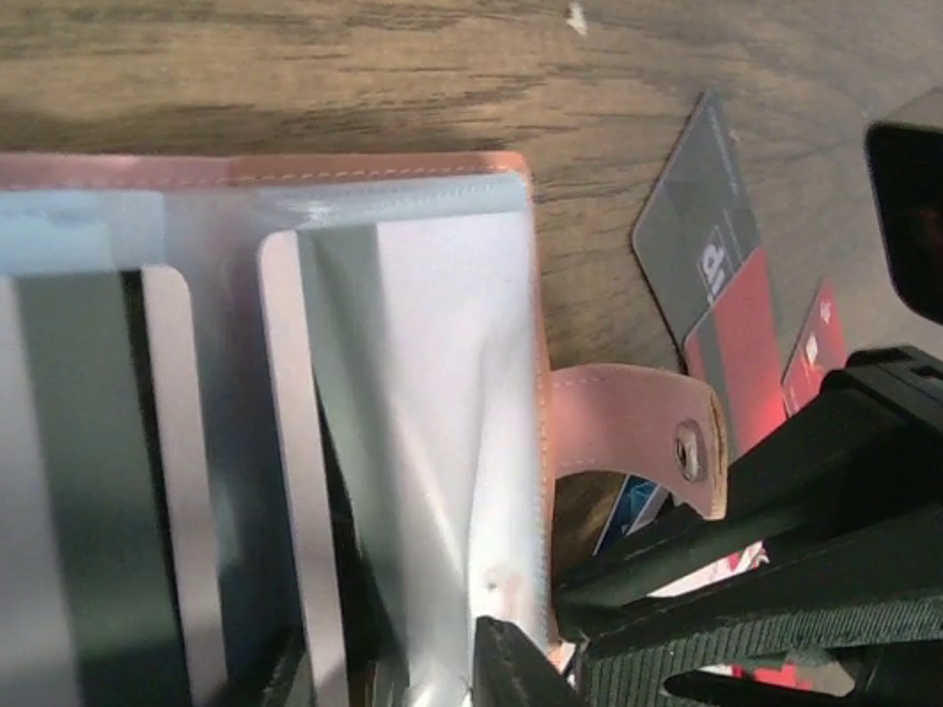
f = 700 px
Q1. For the gripper to line up with the card holder at (420, 335), what vertical move in the tool frame is needed?
A) up 3.9 centimetres
B) down 3.9 centimetres
A1. A) up 3.9 centimetres

Q2. Determine the axial distance between the fingertips and the card holder at (420, 335). Give it in cm.
A2. 2.3 centimetres

Q3. sideways offset the card holder at (420, 335) vs gripper
Give it in cm.
A3. Right 0.4 centimetres

